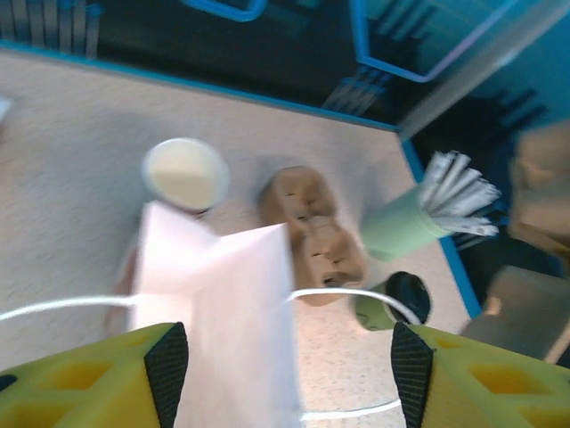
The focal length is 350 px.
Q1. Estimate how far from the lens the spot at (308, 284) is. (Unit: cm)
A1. 49.7 cm

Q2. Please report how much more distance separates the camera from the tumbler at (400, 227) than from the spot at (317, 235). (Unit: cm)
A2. 10.2 cm

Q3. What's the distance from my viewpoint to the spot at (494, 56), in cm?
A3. 77.1 cm

